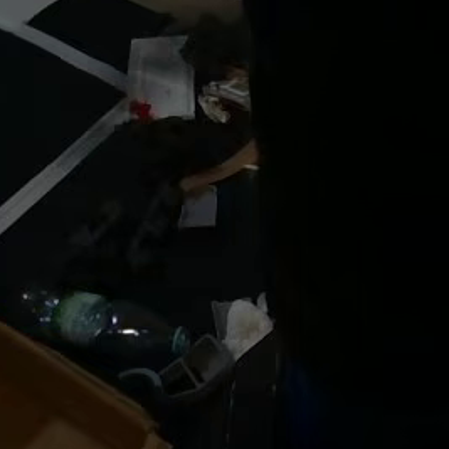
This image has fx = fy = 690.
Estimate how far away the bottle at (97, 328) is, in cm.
77.9
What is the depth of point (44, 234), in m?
0.857
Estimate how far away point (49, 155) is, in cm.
94.4
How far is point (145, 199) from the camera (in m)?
0.873
